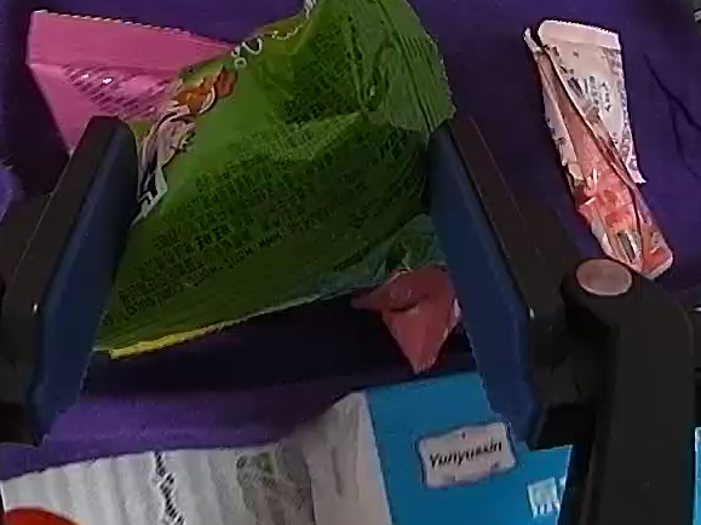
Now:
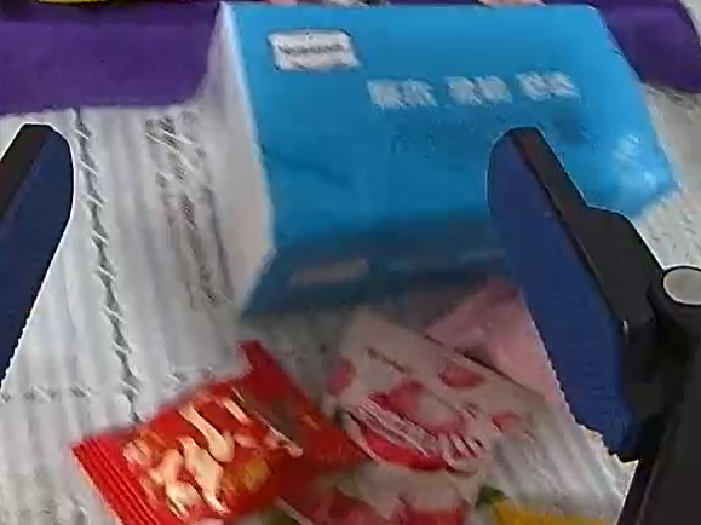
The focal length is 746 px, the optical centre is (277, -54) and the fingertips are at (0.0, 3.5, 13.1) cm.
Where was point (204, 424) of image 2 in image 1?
out of view
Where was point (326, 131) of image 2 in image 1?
out of view
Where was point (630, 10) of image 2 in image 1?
out of view
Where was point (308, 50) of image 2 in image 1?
[462, 455]
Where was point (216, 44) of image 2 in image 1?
[340, 420]
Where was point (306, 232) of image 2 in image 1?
out of view
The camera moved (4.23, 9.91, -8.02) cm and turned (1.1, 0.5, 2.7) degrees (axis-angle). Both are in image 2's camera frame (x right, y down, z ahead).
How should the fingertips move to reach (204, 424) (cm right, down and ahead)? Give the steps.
Match in image 1: out of view, so can't triangulate
Depth by eye ≈ 17.3 cm
Right of the camera ≈ -2.0 cm
Down from the camera ≈ 13.1 cm
From the fingertips = (right, down, depth) - fingertips = (-2.0, 13.1, 17.3) - (0.0, 3.5, 13.1) = (-2.0, 9.6, 4.2) cm
Between the fingers? no
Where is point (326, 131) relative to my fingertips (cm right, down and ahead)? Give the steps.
Match in image 1: out of view, so can't triangulate
Depth by eye ≈ 21.3 cm
Right of the camera = (x - centre x) × depth / focal length = (326 - 277) × 21.3 / 746 = 1.4 cm
Down from the camera = (y - centre y) × depth / focal length = (131 - (-54)) × 21.3 / 746 = 5.3 cm
From the fingertips = (right, down, depth) - fingertips = (1.4, 5.3, 21.3) - (0.0, 3.5, 13.1) = (1.4, 1.8, 8.2) cm
Between the fingers? no
